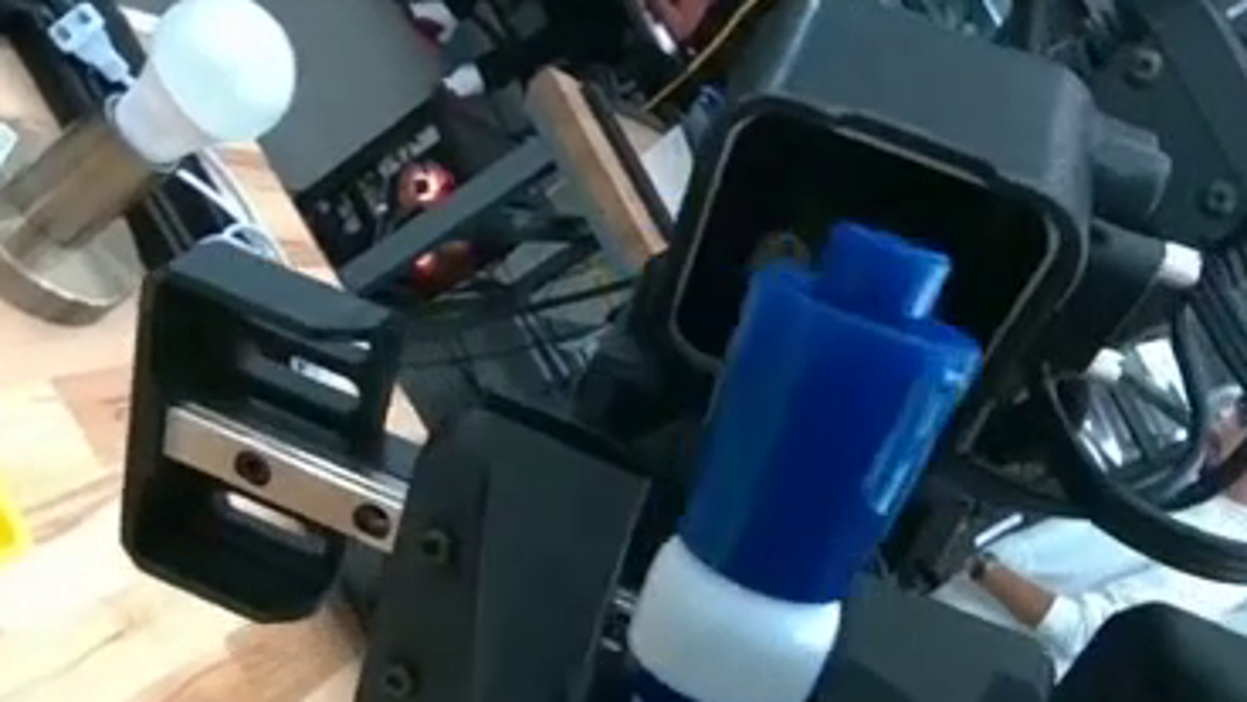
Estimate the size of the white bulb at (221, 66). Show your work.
Real size ≈ 7.4 cm
Endpoints: (171, 164), (254, 4)
Size in the image = √((254 − 171)² + (164 − 4)²) = 180 px
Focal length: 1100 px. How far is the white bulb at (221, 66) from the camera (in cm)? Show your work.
Distance from the camera = focal length × real size / size in the image = 1100 × 7.4 / 180 = 45.2 cm
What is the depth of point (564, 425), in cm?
15.5
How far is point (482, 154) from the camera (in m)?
2.439
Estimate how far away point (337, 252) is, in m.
2.473
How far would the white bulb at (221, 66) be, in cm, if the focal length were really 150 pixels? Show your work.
Distance from the camera = focal length × real size / size in the image = 150 × 7.4 / 180 = 6.2 cm
